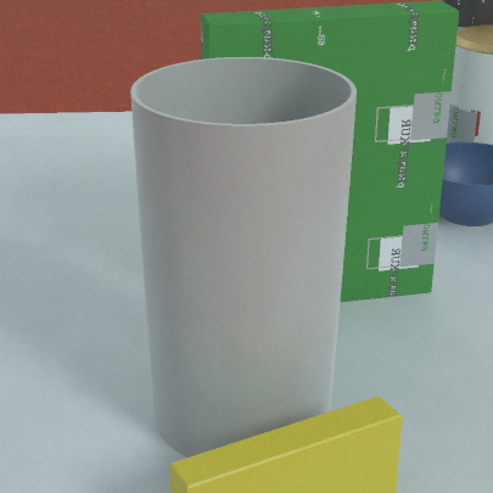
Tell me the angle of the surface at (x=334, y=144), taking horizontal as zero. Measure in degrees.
89 degrees

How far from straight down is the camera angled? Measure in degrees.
63 degrees

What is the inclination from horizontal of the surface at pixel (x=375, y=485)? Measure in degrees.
90 degrees

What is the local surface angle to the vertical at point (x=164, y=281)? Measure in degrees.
2 degrees

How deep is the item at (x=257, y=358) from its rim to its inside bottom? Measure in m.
0.16 m

